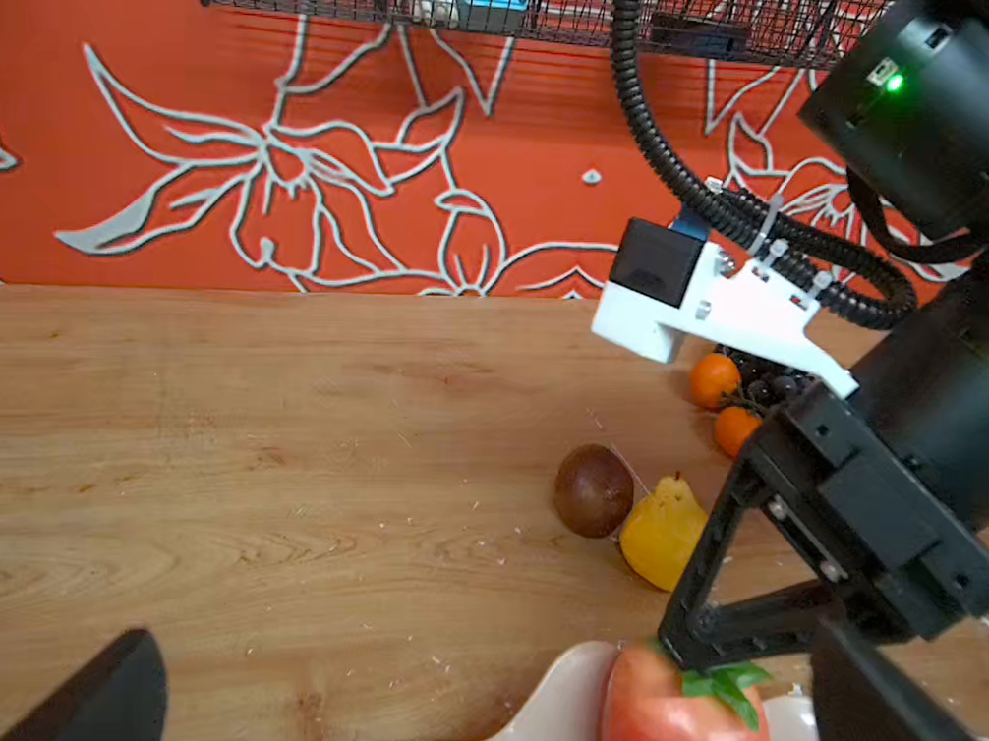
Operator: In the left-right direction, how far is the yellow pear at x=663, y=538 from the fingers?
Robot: Right: 4.3 in
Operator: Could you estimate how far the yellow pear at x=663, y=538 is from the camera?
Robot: 15.2 in
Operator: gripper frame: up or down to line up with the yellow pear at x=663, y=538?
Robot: Down
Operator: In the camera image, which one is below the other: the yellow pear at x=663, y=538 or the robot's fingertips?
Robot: The robot's fingertips
